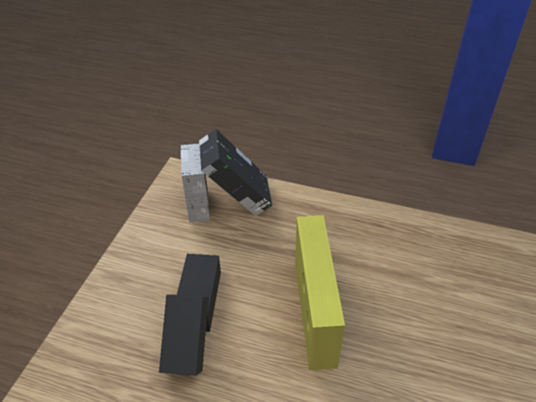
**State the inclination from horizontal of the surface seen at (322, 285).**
0 deg

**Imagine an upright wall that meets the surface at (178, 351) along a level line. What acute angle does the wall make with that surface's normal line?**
35 deg

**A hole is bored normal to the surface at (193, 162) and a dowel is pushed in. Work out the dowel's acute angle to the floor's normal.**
0 deg

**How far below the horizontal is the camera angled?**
45 deg

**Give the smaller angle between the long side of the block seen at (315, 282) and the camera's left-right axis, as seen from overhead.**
86 deg

